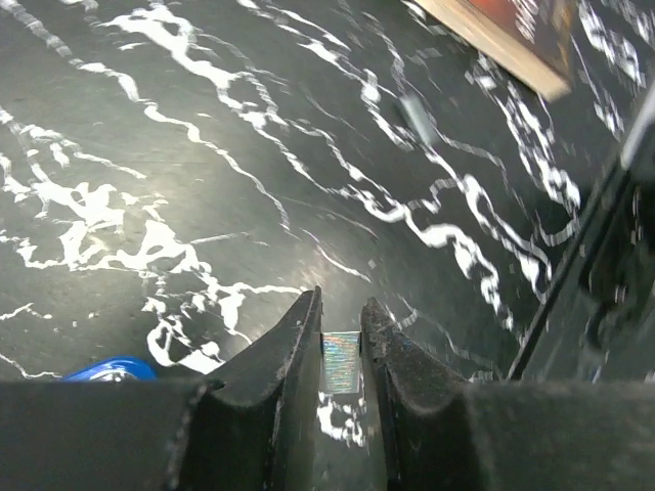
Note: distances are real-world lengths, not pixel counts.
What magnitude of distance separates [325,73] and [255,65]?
4.5 centimetres

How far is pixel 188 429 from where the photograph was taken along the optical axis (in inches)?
1.34

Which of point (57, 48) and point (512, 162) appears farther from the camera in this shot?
point (512, 162)

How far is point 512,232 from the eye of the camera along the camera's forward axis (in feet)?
1.059

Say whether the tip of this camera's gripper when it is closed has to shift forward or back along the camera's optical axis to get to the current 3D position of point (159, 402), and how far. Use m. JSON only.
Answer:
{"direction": "back", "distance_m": 0.116}

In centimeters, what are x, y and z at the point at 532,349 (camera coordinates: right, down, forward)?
(15.2, 7.7, 31.9)

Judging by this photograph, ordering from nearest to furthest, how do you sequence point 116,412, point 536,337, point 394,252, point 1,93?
point 116,412 → point 1,93 → point 394,252 → point 536,337

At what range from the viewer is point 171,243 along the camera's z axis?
9.26 inches

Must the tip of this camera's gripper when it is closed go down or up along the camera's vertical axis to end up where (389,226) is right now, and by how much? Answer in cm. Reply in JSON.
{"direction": "up", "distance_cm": 3.1}

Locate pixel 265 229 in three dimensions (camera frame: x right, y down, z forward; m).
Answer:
(-0.035, -0.009, 0.255)

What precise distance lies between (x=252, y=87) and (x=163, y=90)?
0.049 m

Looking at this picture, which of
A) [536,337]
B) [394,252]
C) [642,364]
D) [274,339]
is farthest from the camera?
[642,364]

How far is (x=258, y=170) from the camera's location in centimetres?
25.7

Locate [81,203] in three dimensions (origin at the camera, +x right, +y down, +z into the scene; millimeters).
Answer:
(-121, -21, 222)

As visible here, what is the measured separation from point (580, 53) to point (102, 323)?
417 mm

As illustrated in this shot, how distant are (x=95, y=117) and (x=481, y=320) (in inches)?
10.44

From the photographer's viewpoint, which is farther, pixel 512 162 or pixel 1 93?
pixel 512 162

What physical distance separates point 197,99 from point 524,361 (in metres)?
0.280

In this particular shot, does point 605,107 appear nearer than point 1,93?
No

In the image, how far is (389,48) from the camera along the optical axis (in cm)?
29.9

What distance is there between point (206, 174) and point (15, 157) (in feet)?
0.286

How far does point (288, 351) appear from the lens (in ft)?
0.311

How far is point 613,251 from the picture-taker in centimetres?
35.5

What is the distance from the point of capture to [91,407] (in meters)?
0.033

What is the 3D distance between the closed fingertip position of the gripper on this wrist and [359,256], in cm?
12.7

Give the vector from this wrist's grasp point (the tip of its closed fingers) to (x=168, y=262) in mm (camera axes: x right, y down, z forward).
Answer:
(-87, -10, 85)

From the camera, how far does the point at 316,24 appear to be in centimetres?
28.1
